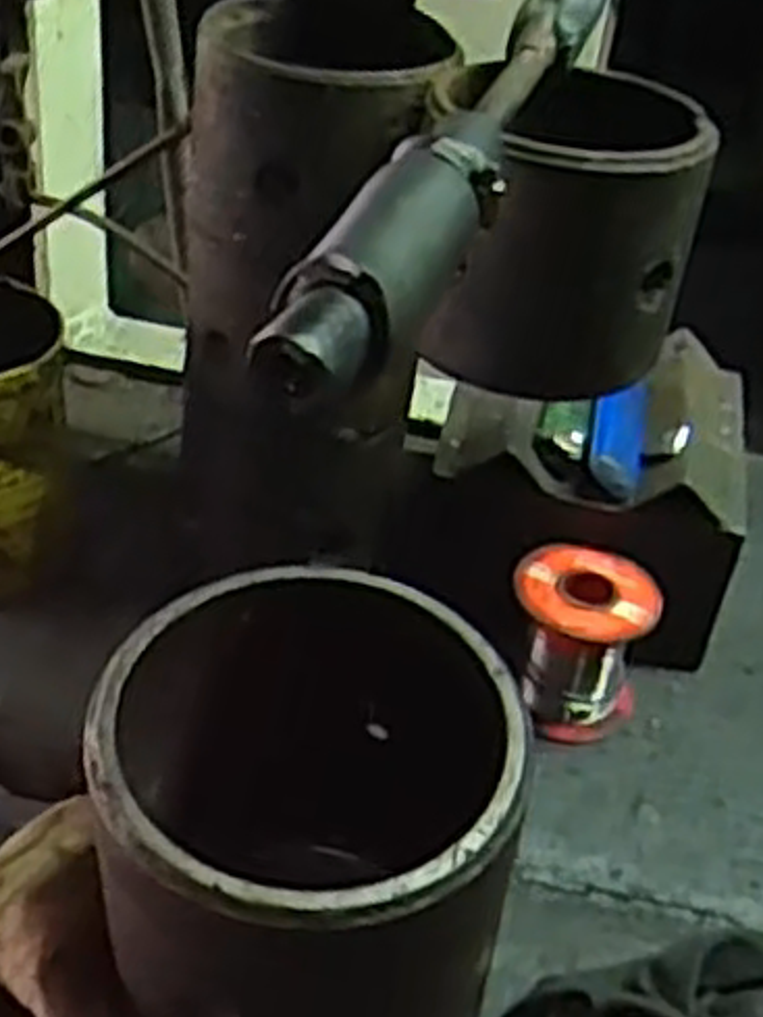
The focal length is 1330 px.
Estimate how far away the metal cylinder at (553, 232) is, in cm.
41.7
